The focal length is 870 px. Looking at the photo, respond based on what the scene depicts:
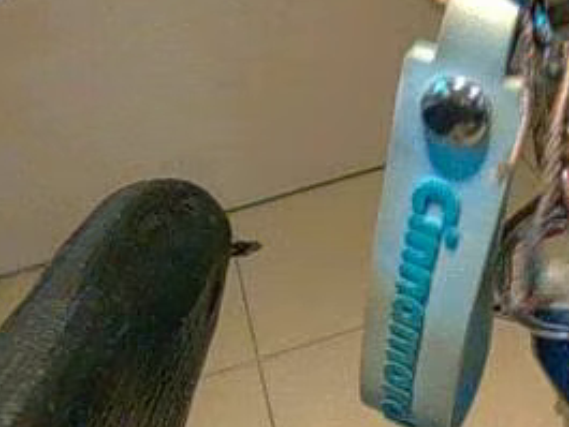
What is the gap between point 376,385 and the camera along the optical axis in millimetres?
119

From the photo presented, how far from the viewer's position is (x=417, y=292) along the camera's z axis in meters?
0.106

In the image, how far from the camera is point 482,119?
93 millimetres

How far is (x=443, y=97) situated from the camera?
0.094 m

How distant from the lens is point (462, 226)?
100mm

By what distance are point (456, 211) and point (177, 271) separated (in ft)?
0.105

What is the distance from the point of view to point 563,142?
0.097 metres

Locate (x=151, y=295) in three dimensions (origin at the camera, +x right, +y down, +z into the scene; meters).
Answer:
(-0.012, 0.008, 0.085)

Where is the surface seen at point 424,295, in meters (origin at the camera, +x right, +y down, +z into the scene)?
(0.017, 0.010, 0.106)

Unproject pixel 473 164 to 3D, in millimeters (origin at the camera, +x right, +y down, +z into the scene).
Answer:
(21, -6, 96)

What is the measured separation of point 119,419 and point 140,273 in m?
0.017

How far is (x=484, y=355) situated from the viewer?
0.370 feet

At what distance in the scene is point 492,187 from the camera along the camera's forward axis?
9.6 cm

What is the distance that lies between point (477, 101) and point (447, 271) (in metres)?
0.022

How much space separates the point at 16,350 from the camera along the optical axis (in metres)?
0.073
